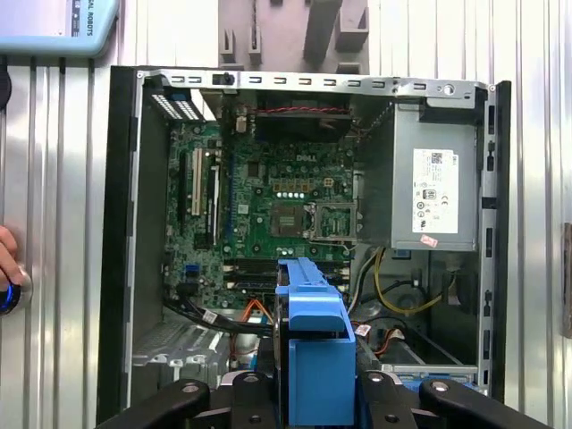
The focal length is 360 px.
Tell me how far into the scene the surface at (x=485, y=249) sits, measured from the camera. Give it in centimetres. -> 31.8 centimetres
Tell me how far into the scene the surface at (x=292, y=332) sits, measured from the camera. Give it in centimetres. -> 11.9 centimetres
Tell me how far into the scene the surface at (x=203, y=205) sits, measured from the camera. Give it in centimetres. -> 46.3 centimetres
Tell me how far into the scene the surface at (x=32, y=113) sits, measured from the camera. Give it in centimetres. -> 48.7 centimetres
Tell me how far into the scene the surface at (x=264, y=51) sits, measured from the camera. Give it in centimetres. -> 48.2 centimetres
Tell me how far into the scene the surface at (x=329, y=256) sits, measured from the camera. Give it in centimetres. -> 46.5 centimetres
